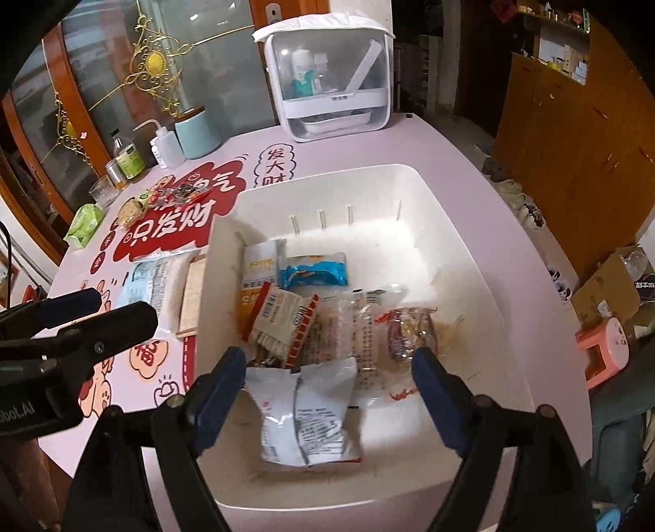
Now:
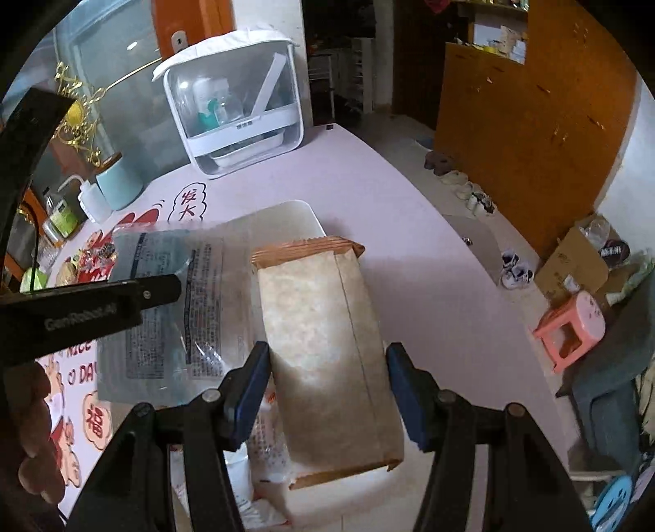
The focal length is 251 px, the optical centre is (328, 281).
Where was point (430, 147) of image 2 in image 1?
[489, 153]
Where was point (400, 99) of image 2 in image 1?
[464, 102]
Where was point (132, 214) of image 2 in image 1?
[210, 163]
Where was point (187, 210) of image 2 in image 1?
[275, 165]
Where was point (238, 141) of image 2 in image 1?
[330, 112]
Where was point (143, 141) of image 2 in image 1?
[225, 100]
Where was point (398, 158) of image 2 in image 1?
hidden
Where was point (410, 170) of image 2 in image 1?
hidden
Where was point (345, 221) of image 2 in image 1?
hidden
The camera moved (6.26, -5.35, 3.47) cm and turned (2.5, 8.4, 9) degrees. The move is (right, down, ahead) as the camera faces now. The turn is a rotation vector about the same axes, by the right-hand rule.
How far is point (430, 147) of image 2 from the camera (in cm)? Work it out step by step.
Same point in image 1: (489, 153)
Lens distortion: too large to triangulate
Depth by eye ≈ 188.6 cm
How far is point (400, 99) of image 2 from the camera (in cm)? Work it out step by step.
Same point in image 1: (464, 102)
Lens distortion: too large to triangulate
Depth by eye ≈ 238.3 cm
